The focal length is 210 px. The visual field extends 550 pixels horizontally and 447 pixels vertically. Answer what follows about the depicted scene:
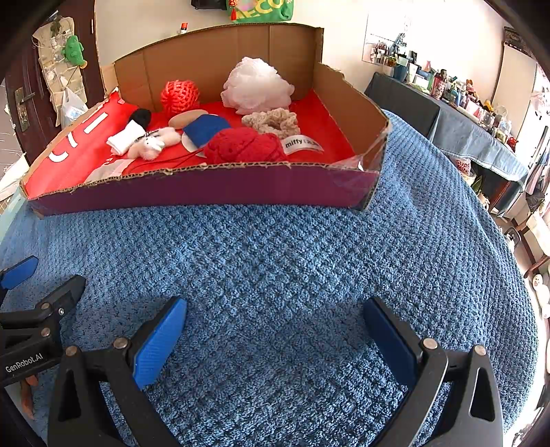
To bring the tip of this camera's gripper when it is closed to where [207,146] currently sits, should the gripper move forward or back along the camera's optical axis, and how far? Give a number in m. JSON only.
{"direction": "forward", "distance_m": 0.031}

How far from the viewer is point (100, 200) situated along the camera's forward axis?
4.81 inches

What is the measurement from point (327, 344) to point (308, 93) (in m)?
0.340

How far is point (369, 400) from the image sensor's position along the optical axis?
0.233 feet

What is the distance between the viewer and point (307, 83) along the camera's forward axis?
267 millimetres

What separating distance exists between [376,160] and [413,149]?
19.1cm

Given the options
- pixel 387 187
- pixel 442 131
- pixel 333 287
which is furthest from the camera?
pixel 442 131

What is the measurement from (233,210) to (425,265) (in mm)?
137

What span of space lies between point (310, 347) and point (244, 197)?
0.318 ft

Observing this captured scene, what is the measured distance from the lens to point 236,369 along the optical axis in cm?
8.3

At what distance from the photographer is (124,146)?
19.1cm

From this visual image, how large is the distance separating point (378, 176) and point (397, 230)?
4.7cm

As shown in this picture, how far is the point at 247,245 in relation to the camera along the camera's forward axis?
12.6cm

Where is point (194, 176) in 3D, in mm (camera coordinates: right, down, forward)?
(-45, -35, 108)

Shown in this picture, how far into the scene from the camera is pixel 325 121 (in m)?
0.200

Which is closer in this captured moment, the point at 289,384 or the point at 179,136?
the point at 289,384

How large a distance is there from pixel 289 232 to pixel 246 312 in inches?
2.19

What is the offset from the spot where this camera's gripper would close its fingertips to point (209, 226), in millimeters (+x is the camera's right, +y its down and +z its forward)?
(-44, -44, 4)

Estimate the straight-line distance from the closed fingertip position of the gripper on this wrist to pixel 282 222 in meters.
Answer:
0.047

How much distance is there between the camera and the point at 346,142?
157mm

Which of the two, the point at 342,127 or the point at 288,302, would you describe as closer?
the point at 288,302

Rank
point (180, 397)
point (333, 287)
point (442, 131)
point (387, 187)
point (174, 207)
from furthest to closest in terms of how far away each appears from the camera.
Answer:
point (442, 131) > point (387, 187) > point (174, 207) > point (333, 287) > point (180, 397)

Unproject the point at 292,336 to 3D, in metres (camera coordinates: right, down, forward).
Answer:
(0.008, 0.047, 0.094)

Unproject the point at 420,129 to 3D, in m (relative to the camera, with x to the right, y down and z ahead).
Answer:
(0.608, -0.460, 0.640)

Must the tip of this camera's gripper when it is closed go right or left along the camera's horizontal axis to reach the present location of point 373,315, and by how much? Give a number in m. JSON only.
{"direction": "right", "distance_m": 0.047}

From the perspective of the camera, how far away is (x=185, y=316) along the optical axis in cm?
9.8

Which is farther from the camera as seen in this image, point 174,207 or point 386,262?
point 174,207
